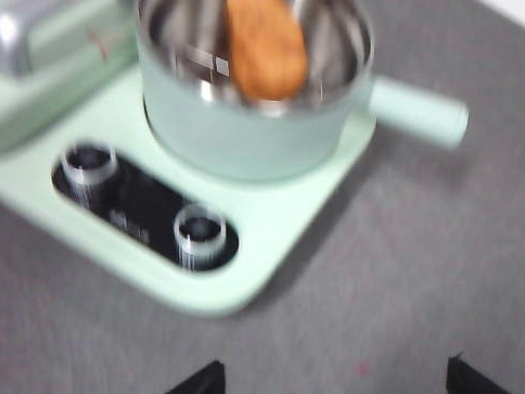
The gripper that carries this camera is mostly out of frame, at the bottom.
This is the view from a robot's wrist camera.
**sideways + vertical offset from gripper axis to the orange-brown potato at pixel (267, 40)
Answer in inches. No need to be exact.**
2 in to the left, then 4 in up.

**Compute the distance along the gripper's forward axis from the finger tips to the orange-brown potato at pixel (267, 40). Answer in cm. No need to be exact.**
25 cm.

